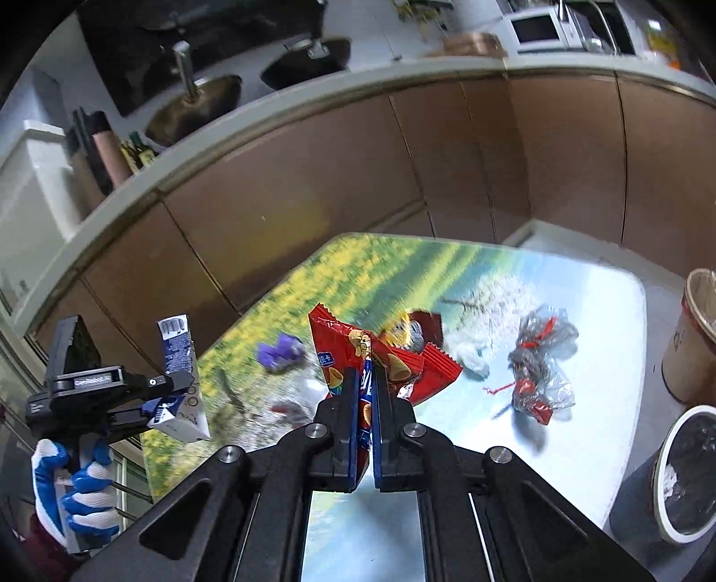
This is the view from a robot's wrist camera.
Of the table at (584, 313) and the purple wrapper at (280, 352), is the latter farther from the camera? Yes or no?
Yes
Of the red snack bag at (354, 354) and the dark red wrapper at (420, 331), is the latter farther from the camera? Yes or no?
Yes
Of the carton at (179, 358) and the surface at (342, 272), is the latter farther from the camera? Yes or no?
Yes
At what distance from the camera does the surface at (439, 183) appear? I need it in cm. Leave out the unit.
74.8
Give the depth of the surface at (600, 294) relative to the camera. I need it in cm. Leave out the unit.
23.3
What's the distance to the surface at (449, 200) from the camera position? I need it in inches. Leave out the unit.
31.1
